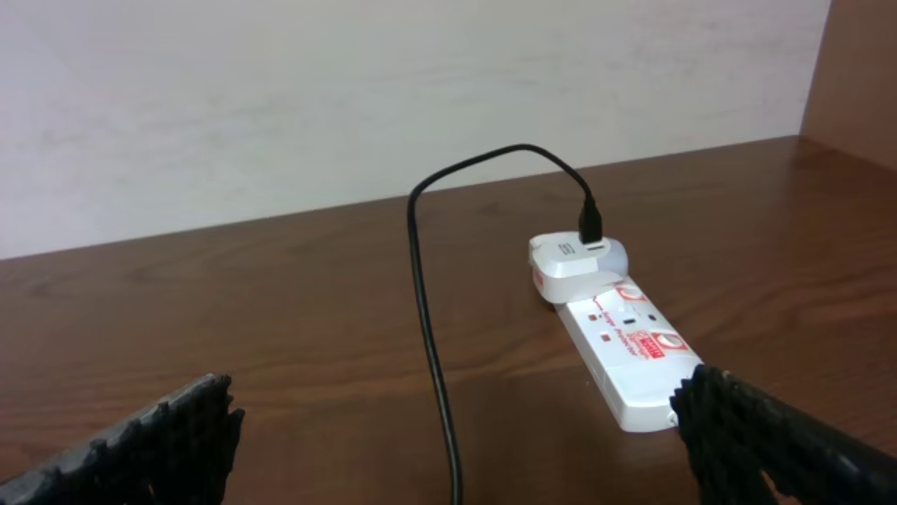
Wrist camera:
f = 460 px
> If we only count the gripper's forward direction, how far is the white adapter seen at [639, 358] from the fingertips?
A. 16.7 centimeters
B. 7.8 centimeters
A
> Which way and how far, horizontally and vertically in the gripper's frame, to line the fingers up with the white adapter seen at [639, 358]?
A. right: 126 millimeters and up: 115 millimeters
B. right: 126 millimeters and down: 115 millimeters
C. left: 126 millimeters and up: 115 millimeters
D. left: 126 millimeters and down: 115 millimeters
B
